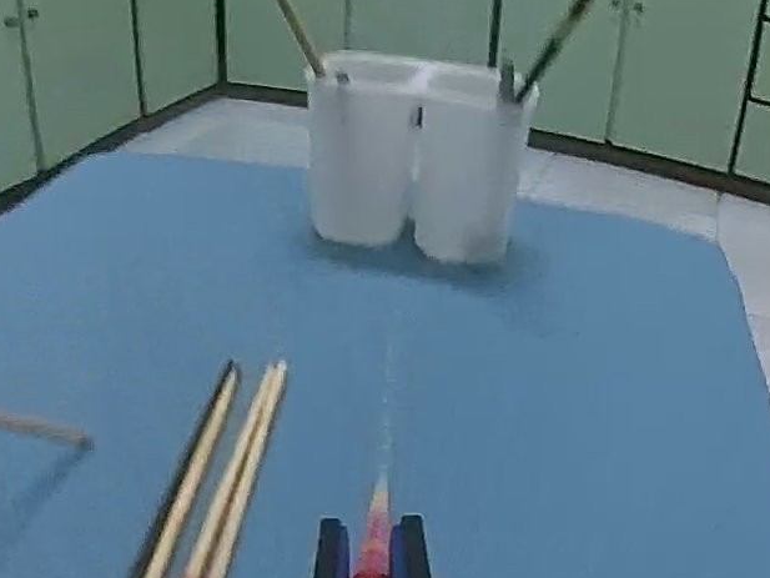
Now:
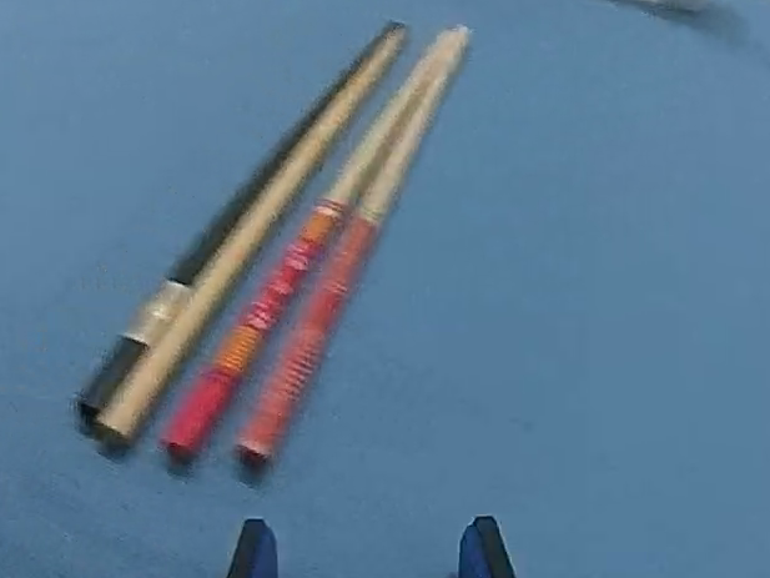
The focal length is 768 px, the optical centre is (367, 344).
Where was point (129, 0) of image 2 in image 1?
[22, 339]
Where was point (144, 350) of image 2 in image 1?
out of view
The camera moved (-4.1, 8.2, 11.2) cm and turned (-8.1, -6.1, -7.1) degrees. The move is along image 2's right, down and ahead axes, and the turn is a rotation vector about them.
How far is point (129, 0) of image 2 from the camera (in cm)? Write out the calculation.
Same point in image 1: (22, 339)
Lens distortion: too large to triangulate
Estimated depth: about 34.4 cm
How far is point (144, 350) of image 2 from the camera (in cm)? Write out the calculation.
Same point in image 1: out of view, so can't triangulate
Estimated depth: about 16.0 cm
